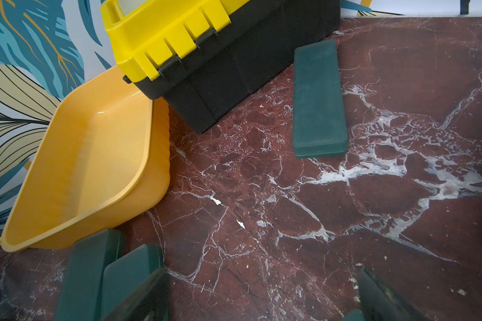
With the gripper as reference, the yellow tray near (97,177) sits to the left.
Along the gripper's pointing direction, the yellow tray near (97,177) lies ahead of the fingertips by 28 centimeters.
